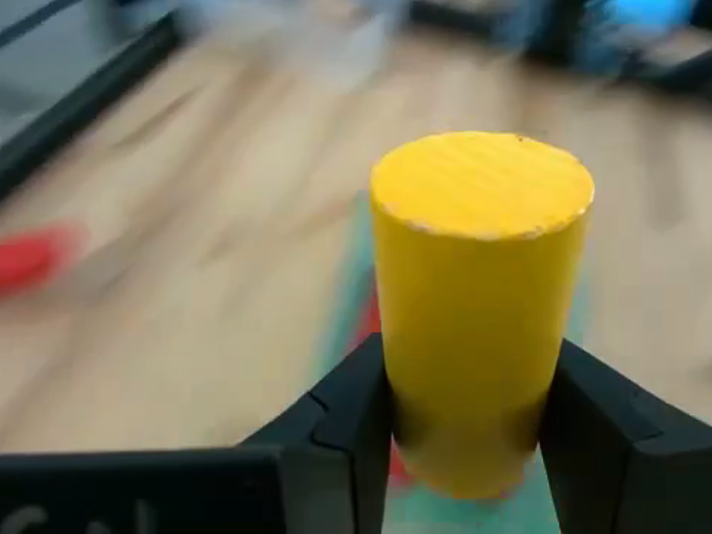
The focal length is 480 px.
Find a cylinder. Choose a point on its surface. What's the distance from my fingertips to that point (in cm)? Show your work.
Where the fingertips would meet: at (454, 356), depth ≈ 11.0 cm
Cylinder: at (479, 193), depth ≈ 6.7 cm
Ahead = object depth − fingertip depth = 6.7 − 11.0 = -4.3 cm
Right of the fingertips ≈ 0.0 cm
Down from the fingertips ≈ -3.0 cm
Straight-line distance = √(ahead² + right² + down²) = √((-4.3)² + 0.0² + (-3.0)²) = 5.2 cm
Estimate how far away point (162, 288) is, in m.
0.30
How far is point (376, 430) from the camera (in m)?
0.08
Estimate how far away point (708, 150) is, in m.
0.51
